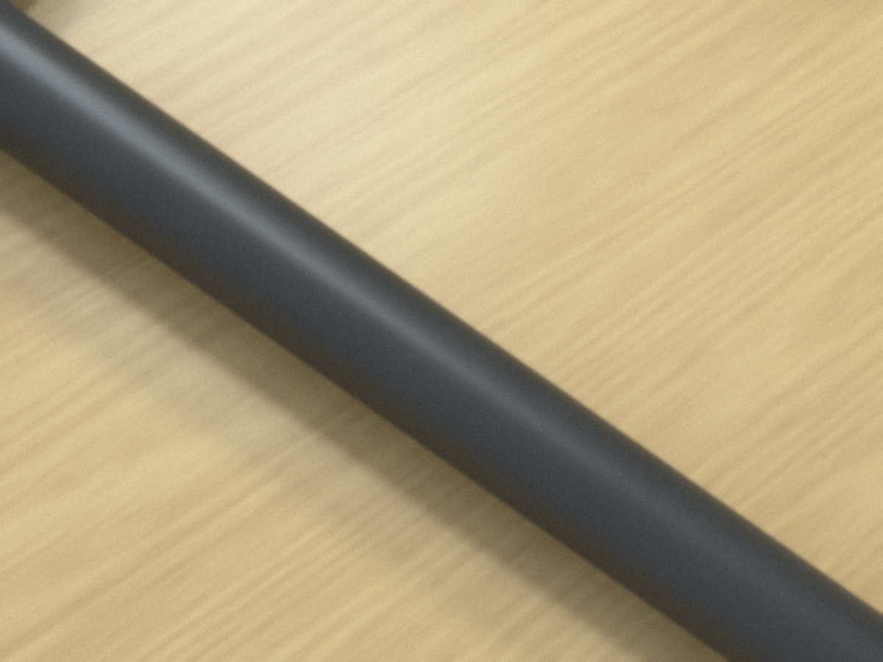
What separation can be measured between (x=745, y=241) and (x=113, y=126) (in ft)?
0.450

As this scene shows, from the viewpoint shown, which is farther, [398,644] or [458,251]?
[458,251]

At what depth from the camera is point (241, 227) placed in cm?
29.9

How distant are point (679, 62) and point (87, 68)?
131mm

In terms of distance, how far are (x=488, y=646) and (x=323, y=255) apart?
0.083 meters

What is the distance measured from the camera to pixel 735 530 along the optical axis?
11.87 inches

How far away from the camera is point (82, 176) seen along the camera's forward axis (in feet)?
0.990

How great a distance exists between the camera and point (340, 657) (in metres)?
0.306

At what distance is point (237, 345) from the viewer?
31.9 centimetres

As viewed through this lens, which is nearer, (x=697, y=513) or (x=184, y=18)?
(x=697, y=513)

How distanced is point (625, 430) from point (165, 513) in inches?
3.75

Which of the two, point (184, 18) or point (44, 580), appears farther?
point (184, 18)

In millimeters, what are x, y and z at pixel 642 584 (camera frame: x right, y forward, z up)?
(38, 301, -48)

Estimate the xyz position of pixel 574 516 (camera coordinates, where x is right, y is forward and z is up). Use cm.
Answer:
(2.5, 29.9, -3.5)

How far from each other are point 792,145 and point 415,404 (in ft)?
0.372

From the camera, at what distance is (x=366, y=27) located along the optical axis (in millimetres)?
343

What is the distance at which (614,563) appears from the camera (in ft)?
0.988

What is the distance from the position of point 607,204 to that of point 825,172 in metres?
0.052

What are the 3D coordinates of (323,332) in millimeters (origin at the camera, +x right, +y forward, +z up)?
(-22, 299, 0)

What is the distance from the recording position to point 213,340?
318 millimetres

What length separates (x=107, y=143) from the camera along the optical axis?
0.299m
